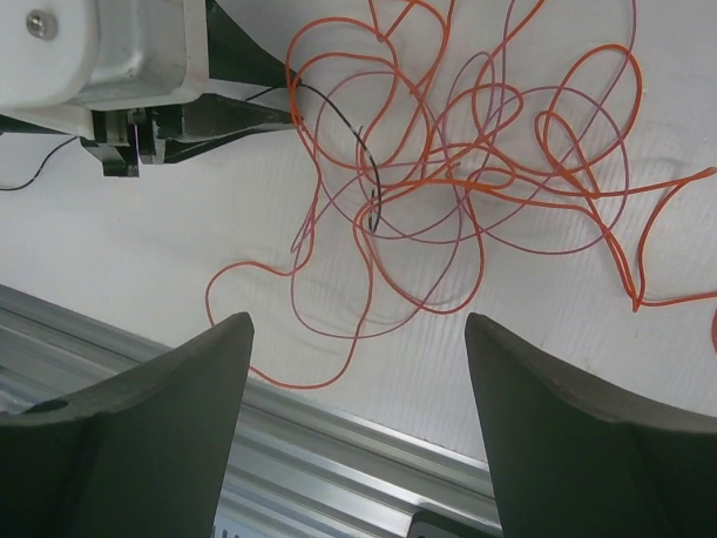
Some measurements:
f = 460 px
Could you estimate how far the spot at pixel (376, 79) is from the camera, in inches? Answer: approximately 10.2 inches
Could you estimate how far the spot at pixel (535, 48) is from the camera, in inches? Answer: approximately 9.3 inches
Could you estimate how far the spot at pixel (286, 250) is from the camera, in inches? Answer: approximately 11.7 inches
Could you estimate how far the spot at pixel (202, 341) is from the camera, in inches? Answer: approximately 4.5 inches
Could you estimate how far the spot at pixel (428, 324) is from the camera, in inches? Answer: approximately 11.1 inches
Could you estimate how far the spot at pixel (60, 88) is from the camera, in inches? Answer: approximately 4.8 inches
